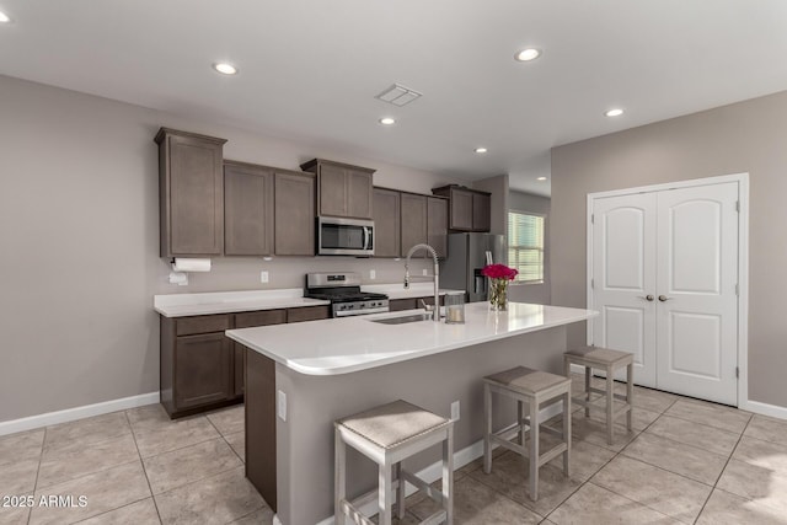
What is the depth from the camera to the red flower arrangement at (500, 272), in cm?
281.6
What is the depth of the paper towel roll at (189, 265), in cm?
339.1
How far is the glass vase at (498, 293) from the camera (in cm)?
294.1
